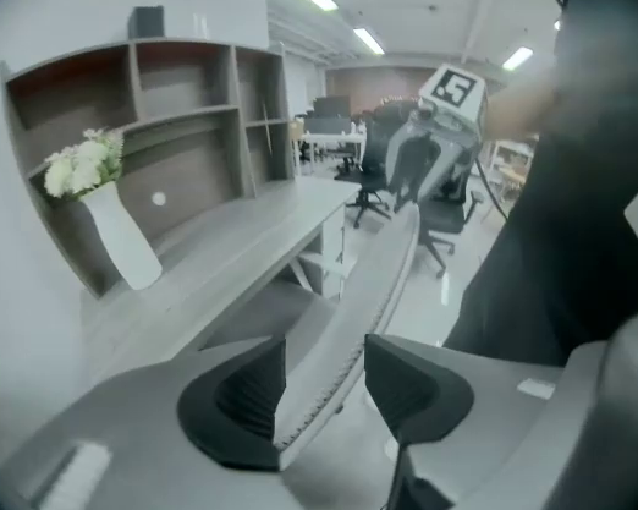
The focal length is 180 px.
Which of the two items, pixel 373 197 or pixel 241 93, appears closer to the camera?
pixel 241 93

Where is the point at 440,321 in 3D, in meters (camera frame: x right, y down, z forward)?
(0.781, 0.433, 1.025)

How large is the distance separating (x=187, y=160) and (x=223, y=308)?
56.6cm

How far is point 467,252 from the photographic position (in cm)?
150.9

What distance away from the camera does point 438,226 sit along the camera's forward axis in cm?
108.1

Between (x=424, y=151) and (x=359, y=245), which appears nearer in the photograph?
(x=424, y=151)

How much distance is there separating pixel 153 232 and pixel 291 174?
2.152 ft

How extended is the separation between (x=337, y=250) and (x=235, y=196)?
534mm

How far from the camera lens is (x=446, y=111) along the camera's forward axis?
0.561 ft

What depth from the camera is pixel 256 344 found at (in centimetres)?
7.9

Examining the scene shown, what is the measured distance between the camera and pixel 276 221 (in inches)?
21.60

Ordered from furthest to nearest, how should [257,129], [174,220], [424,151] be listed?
[257,129] → [174,220] → [424,151]

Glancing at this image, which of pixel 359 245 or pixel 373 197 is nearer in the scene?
pixel 359 245

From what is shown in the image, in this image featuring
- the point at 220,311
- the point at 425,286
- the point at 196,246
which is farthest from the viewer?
the point at 425,286

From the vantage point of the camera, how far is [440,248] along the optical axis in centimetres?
156.4

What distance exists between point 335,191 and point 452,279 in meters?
1.225

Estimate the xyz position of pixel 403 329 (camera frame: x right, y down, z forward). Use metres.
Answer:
(0.514, 0.458, 1.020)

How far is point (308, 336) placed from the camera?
0.591m

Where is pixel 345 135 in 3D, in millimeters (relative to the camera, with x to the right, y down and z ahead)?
(398, -1843, 2501)

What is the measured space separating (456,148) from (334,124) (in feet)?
9.750

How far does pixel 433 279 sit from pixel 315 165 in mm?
3794

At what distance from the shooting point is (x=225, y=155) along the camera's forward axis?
0.649m

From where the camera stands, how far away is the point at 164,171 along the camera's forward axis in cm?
47.6
